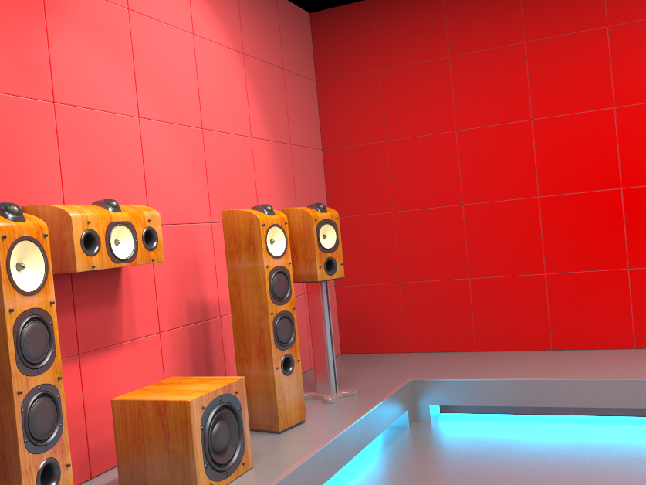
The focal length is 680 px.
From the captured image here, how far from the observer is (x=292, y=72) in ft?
15.3

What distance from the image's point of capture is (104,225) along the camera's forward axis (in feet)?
8.57

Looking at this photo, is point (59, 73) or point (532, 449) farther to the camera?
point (532, 449)

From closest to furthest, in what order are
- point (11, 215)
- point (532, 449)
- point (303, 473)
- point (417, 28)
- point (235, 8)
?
point (11, 215) → point (303, 473) → point (532, 449) → point (235, 8) → point (417, 28)

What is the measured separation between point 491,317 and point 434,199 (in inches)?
34.9

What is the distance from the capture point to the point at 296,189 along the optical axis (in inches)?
180

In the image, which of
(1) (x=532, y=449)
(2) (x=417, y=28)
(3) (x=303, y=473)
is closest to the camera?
(3) (x=303, y=473)

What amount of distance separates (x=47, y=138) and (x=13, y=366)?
1183mm

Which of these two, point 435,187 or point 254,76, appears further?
point 435,187

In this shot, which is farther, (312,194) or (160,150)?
(312,194)

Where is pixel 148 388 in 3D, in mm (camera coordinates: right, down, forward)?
(-665, 558, 2640)

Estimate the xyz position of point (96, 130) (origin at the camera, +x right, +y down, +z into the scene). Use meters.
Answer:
(-0.96, -0.48, 2.94)

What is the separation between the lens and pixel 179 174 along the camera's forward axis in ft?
11.3

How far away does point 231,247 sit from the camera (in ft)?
10.5

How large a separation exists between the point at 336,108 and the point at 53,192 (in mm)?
2627

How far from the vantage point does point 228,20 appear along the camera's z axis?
3975 mm

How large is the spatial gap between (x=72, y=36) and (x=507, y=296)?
3029mm

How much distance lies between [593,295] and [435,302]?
1.03 meters

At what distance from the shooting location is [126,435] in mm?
2497

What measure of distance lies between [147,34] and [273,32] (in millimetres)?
1329

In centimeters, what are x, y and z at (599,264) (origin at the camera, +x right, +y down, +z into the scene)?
(173, 14, 423)

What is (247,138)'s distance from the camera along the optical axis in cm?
406

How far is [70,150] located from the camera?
2.80 metres
